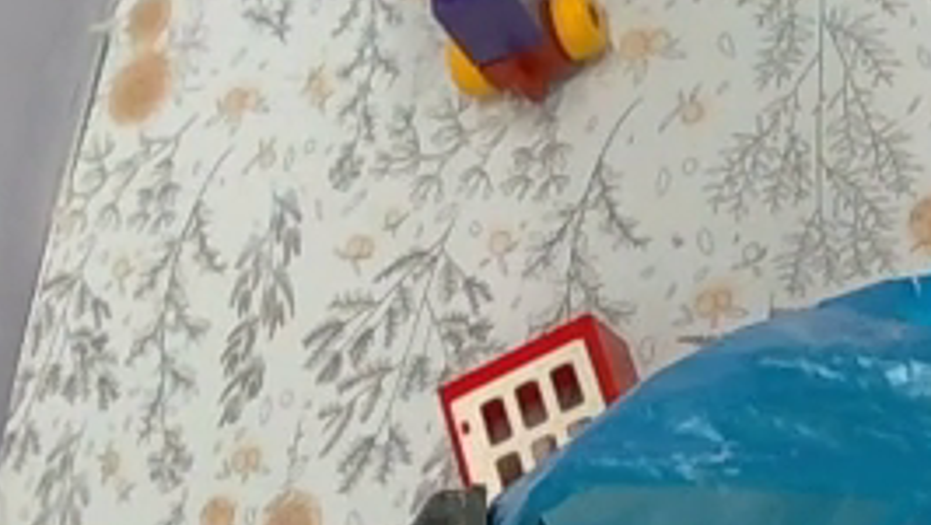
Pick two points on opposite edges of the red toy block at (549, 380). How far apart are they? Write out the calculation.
Actual span ≈ 6.7 cm
Edges: (457, 448), (613, 335)
Span in the image = √((613 − 457)² + (448 − 335)²) = 193 px
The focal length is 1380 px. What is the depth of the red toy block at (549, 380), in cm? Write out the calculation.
Depth = focal length × actual span / span in the image = 1380 × 6.7 / 193 = 47.9 cm
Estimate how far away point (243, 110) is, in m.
0.636
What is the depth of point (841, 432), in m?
0.133
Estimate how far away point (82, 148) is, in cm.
68.3
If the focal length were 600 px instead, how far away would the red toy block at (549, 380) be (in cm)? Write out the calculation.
Depth = focal length × actual span / span in the image = 600 × 6.7 / 193 = 20.8 cm
